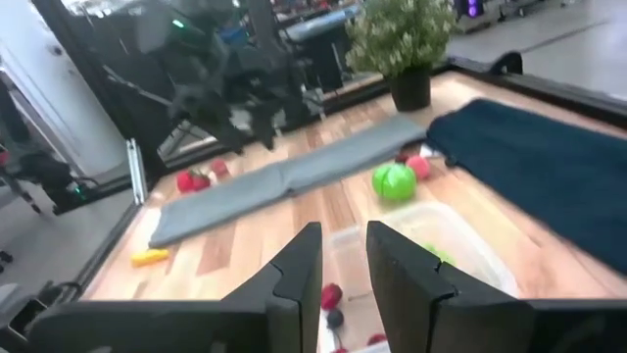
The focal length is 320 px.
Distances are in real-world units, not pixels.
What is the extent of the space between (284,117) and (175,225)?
358mm

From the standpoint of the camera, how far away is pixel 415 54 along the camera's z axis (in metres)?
0.487

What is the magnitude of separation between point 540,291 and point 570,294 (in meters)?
0.018

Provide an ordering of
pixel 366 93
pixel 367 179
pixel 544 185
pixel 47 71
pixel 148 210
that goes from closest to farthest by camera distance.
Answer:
pixel 544 185
pixel 367 179
pixel 148 210
pixel 366 93
pixel 47 71

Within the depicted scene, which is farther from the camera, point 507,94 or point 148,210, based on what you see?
point 148,210

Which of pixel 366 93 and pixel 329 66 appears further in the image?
pixel 329 66

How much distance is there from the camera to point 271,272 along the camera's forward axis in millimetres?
69

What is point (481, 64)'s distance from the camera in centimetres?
63.9

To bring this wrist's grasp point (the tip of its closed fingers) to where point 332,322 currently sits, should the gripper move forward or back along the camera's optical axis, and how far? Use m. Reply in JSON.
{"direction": "forward", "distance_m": 0.161}

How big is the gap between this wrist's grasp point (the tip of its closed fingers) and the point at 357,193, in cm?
32.7

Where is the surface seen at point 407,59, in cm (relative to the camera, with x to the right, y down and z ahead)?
(14.5, -18.4, 49.3)

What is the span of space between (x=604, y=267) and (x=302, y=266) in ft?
0.934

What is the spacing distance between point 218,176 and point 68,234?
3.102 meters

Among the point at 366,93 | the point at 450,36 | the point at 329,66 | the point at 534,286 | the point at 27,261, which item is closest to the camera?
the point at 534,286

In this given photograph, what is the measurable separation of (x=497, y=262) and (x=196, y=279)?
32.8cm

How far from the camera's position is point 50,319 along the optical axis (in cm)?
3.5

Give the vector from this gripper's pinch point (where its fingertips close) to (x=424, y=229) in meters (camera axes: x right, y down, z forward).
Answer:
(0.090, 0.029, 0.179)

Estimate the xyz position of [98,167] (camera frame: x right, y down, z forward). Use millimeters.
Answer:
(-2676, -124, 3898)

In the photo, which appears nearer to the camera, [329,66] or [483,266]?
[483,266]

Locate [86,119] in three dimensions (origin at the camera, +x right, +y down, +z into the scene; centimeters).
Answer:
(-271.0, -69.1, 373.8)

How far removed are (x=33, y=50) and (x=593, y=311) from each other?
4.699 meters

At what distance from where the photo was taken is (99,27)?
0.647 metres

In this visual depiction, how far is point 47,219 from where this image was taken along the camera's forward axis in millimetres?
3442

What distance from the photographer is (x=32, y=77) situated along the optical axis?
3359 mm

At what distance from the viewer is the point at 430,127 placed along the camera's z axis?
488mm

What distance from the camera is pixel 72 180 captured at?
783 mm

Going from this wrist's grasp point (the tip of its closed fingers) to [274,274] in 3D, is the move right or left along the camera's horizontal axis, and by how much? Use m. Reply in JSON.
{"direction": "left", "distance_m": 0.019}
